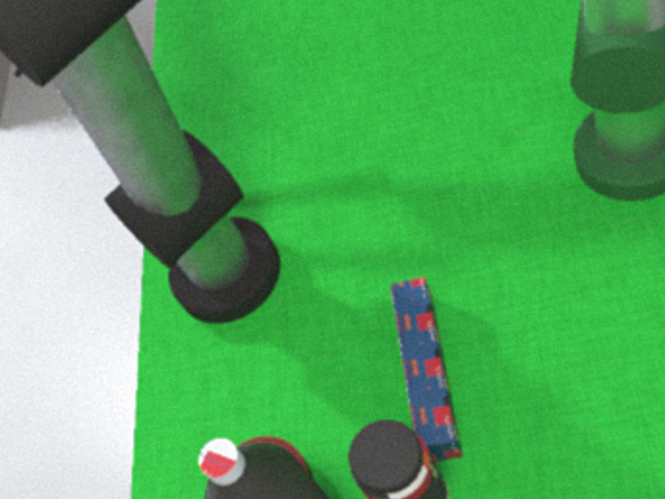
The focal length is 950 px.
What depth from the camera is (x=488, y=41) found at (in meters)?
1.27

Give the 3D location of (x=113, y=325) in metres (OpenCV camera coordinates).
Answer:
(-0.496, 0.173, 2.108)

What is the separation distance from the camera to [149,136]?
86.2 centimetres

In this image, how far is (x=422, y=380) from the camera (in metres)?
0.98

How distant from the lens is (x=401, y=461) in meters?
0.85

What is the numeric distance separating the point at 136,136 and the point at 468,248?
433 millimetres

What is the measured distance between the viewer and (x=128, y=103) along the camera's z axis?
806 millimetres

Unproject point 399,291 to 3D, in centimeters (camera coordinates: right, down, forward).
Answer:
(7.2, 4.5, 104.8)

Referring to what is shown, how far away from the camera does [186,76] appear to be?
1.41 meters

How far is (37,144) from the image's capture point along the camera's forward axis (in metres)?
2.53

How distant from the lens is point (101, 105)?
791 mm

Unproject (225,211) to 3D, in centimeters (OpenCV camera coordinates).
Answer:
(-11.9, -4.2, 104.2)

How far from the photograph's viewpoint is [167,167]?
91.8 centimetres

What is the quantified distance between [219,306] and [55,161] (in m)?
1.51
